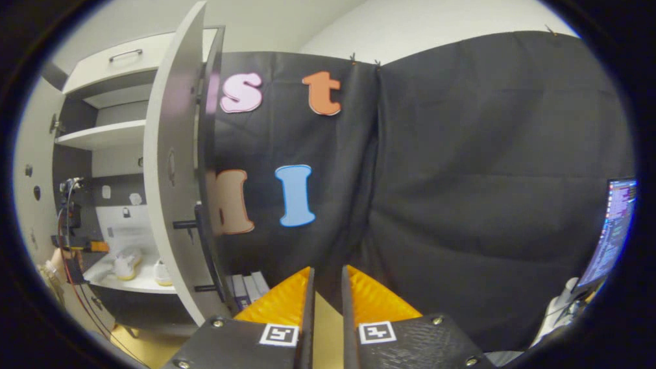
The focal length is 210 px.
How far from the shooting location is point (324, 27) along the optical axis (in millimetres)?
1686

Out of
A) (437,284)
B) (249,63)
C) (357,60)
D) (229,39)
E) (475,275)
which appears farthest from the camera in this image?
(229,39)

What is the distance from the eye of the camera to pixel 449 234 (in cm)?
59.1

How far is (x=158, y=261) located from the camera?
0.296 metres

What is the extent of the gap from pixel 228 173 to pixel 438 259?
86.3 centimetres

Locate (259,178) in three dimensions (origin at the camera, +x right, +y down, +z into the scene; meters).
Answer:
(-0.279, -0.029, 0.814)

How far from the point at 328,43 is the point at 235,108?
1565 millimetres

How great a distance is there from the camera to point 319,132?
0.875m

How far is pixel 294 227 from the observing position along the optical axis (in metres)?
0.875

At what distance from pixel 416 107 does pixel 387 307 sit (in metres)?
0.835

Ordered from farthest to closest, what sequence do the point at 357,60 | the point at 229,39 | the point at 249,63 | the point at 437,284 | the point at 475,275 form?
the point at 229,39 > the point at 357,60 > the point at 249,63 > the point at 437,284 > the point at 475,275

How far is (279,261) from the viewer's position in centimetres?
87.3

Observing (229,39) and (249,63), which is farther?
(229,39)

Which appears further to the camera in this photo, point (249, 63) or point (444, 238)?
point (249, 63)

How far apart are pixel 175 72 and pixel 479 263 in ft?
2.797

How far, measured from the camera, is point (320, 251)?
894 mm

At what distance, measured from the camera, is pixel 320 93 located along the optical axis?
871 millimetres

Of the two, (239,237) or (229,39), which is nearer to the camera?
(239,237)

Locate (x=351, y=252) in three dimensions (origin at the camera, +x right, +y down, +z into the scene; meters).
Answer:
(0.114, 0.375, 0.959)

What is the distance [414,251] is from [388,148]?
0.493 metres

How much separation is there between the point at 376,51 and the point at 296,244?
4.657 feet

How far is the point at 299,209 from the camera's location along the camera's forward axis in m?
0.864

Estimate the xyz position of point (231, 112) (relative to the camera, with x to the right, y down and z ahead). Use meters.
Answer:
(-0.390, -0.329, 0.732)
